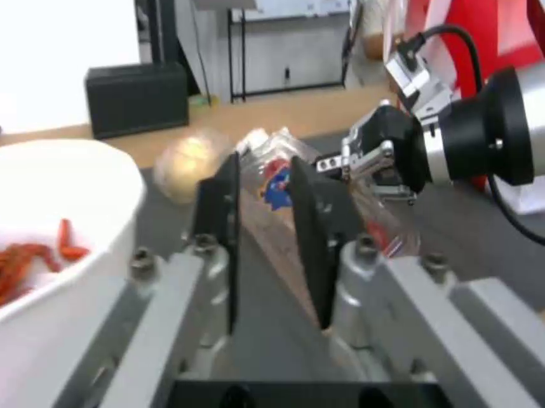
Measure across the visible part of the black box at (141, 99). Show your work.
Actual span ≈ 19.6 cm
Edges: (87, 104), (186, 96)
Span in pixels = √((186 − 87)² + (104 − 96)²) = 99 px
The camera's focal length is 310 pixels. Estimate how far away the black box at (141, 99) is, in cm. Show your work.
Depth = focal length × actual span ÷ span in pixels = 310 × 19.6 ÷ 99 = 61.4 cm
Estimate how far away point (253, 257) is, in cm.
33.8
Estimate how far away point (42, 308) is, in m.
0.172
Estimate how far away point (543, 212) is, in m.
0.388
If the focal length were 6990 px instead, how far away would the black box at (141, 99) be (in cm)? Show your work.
Depth = focal length × actual span ÷ span in pixels = 6990 × 19.6 ÷ 99 = 1383.9 cm
